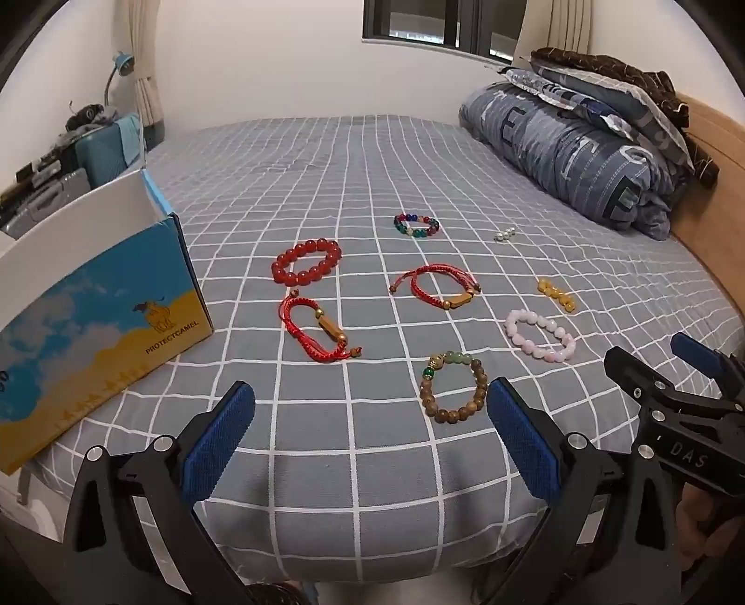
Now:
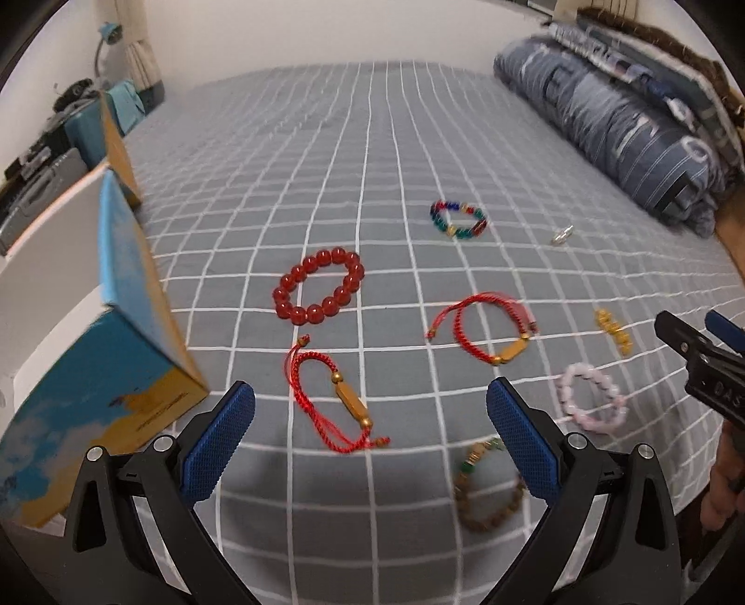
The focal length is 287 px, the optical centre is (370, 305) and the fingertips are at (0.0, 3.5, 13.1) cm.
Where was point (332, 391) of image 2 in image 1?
[316, 323]
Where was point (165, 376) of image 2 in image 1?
[185, 295]
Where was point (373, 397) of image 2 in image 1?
[348, 327]
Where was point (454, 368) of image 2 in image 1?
[412, 310]
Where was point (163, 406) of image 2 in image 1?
[175, 331]
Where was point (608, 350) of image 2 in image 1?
[552, 307]
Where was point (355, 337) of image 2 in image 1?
[334, 291]
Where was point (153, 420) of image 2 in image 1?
[163, 345]
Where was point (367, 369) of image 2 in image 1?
[343, 310]
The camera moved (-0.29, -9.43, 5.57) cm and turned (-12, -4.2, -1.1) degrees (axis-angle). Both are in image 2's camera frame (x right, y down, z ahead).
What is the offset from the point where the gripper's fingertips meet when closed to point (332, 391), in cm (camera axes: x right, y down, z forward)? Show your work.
Match in image 1: (316, 323)
Lens distortion: small
Corrected for the turn = (316, 323) rotated by (12, 4.2, 1.1) degrees = (337, 262)
Shift in y = 262 - 391 = -129 px
Pixels from centre = 262 - 305 = -43 px
Depth = (focal length * move down - pixels from centre * move ahead) / shift = (287 * (-9.43) - (-43) * 5.57) / (-129) = (-2706.41 - (-239.51)) / (-129) = -2466.9 / (-129) = 19.1 cm
Right of the camera ≈ -2.6 cm
Down from the camera ≈ 5.9 cm
From the fingertips = (right, down, depth) - fingertips = (-2.6, 5.9, 19.1) - (0.0, 3.5, 13.1) = (-2.6, 2.4, 6.0) cm
Between the fingers? no
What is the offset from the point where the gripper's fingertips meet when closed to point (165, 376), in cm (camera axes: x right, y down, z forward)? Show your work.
Match in image 1: (185, 295)
Lens distortion: too large to triangulate
Estimated depth ≈ 13.9 cm
Right of the camera ≈ -12.5 cm
Down from the camera ≈ 4.3 cm
From the fingertips = (right, down, depth) - fingertips = (-12.5, 4.3, 13.9) - (0.0, 3.5, 13.1) = (-12.5, 0.8, 0.8) cm
Between the fingers? no
